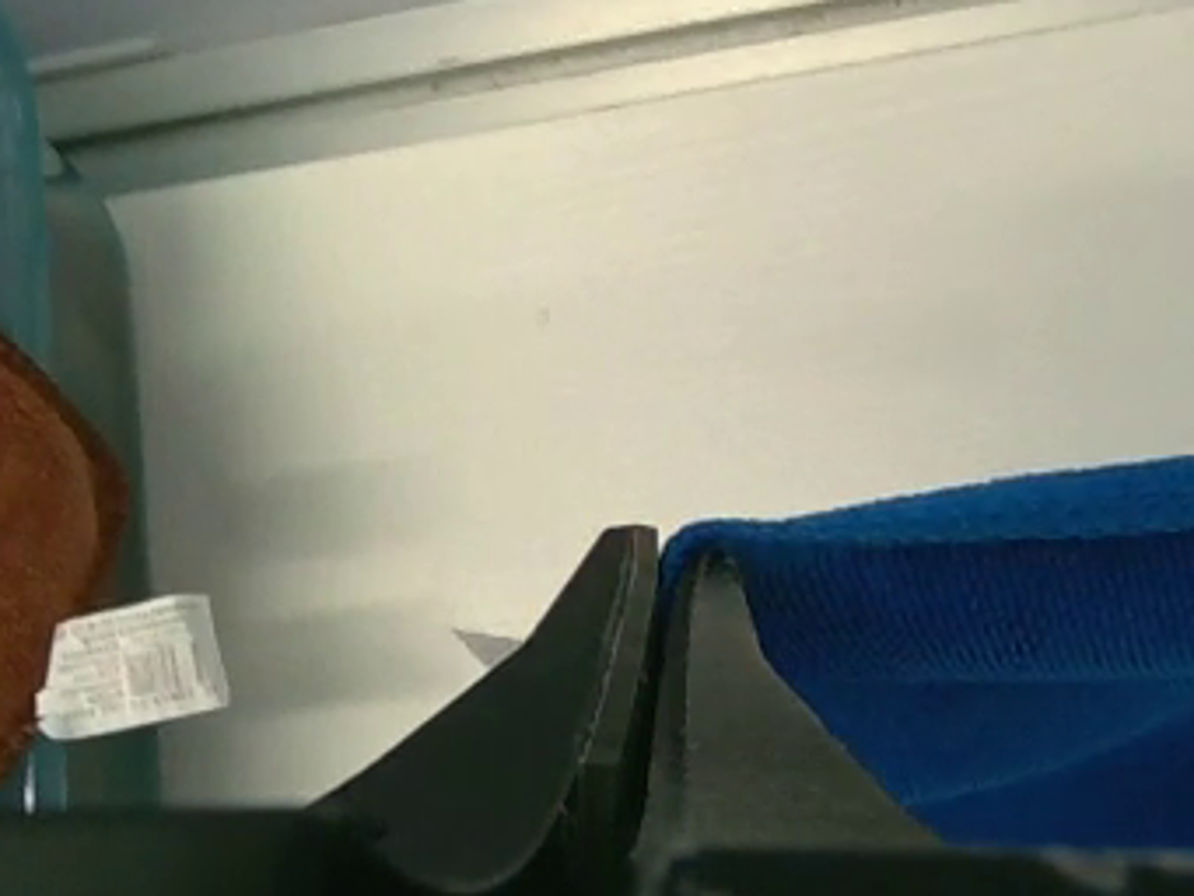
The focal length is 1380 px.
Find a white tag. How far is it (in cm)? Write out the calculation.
Location: (138, 663)
Edge pixels: (111, 609), (138, 725)
Size in the image = sqrt((138 - 111)^2 + (725 - 609)^2) = 119 px
True size: about 2.4 cm
Distance from the camera = focal length * true size / size in the image = 1380 * 2.4 / 119 = 27.8 cm
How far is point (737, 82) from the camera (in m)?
0.364
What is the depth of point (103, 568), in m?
0.290
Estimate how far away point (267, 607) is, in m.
0.361
